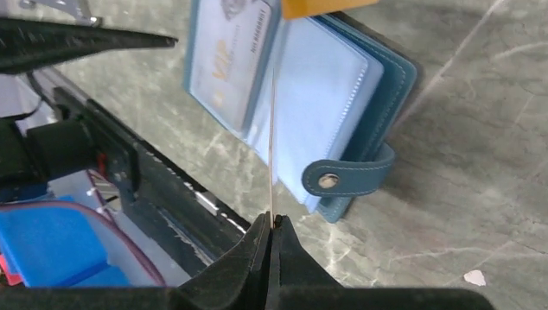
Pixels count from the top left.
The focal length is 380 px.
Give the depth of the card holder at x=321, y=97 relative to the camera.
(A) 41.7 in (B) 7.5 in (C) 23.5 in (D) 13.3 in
B

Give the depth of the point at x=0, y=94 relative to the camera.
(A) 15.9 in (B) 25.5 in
B

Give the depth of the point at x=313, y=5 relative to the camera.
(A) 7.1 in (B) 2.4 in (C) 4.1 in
A

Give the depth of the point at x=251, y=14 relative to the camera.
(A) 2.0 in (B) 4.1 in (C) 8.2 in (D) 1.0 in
C

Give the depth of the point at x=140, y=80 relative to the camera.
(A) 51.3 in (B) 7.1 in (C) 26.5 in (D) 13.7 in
D

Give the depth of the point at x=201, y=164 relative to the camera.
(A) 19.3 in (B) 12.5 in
B

